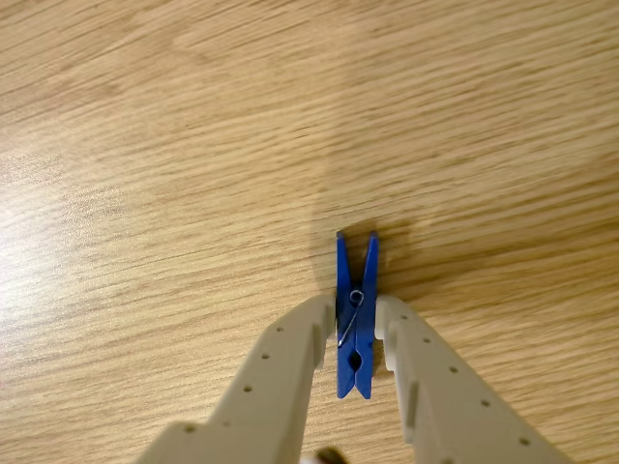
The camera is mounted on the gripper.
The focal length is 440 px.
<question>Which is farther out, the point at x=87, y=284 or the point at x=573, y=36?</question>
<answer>The point at x=87, y=284</answer>
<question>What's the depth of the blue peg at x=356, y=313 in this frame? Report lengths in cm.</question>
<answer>Approx. 13.2 cm</answer>
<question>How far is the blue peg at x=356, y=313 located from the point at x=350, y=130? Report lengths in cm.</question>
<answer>Approx. 5.5 cm</answer>
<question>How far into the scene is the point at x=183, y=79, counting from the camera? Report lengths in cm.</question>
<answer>Approx. 13.0 cm</answer>
